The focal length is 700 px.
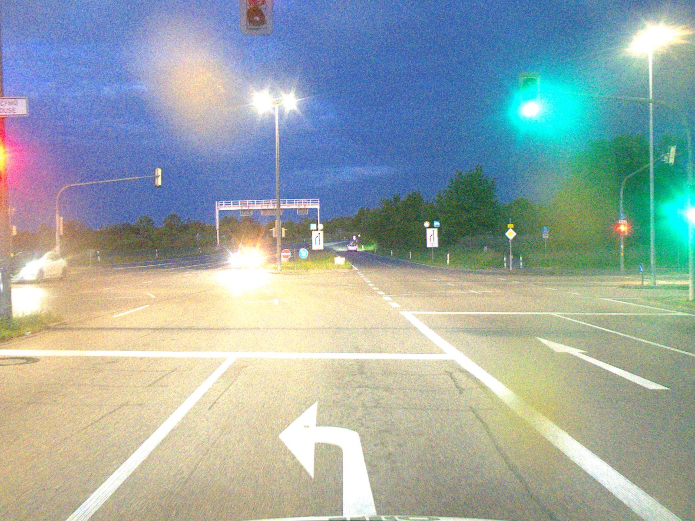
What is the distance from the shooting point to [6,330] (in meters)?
12.4

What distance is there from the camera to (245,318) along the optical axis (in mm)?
16206

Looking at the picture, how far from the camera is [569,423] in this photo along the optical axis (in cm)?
646

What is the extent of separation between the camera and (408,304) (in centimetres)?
2090

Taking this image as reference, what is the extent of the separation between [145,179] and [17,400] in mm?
42216

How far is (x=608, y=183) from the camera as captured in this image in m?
60.2

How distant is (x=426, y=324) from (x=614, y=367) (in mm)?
5796

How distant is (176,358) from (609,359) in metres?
6.36

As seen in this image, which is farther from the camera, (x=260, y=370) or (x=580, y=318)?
(x=580, y=318)

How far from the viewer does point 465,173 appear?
248 feet

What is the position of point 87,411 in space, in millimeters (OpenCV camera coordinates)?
(-2532, 1398, 6830)

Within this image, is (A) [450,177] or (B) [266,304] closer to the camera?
(B) [266,304]

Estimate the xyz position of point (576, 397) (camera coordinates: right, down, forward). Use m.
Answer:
(2.46, 1.41, 7.54)

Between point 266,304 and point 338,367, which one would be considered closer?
point 338,367

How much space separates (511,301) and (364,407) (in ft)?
52.2

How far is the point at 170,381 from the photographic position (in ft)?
27.8

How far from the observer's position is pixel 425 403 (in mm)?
7324

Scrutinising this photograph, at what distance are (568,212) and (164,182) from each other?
118 ft

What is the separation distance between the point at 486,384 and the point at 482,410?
1395 millimetres

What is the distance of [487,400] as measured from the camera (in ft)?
24.4

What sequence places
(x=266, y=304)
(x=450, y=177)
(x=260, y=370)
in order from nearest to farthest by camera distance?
(x=260, y=370), (x=266, y=304), (x=450, y=177)

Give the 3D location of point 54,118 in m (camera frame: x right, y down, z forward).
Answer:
(-5.75, -2.66, 13.76)

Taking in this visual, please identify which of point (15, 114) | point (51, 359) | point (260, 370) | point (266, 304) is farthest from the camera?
point (266, 304)
